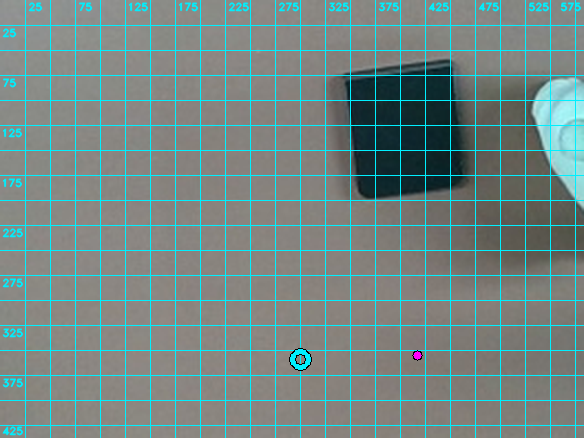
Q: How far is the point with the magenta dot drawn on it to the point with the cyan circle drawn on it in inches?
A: 3.3
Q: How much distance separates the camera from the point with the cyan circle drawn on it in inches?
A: 24.1
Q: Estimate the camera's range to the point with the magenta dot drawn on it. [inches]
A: 24.1
